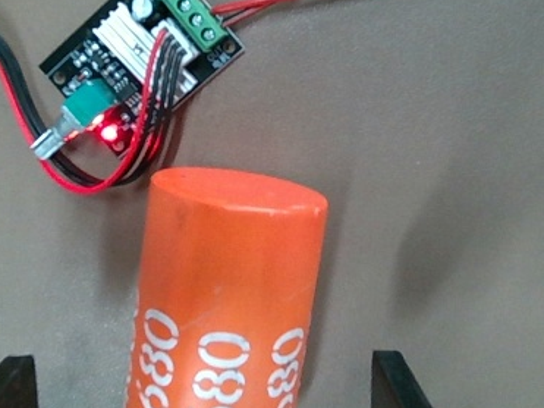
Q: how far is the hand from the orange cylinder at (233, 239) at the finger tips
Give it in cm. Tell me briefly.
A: roughly 6.0 centimeters
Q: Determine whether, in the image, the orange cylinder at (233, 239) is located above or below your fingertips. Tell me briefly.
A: The orange cylinder at (233, 239) appears above the fingertips in the image.
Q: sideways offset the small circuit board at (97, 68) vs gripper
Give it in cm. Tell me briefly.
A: Should be 3.1 centimeters to the left.
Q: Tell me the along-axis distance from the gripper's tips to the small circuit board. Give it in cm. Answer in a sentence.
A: That'd be 0.6 centimeters.
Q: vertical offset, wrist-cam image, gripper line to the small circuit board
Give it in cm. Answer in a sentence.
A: Move 8.6 centimeters up.
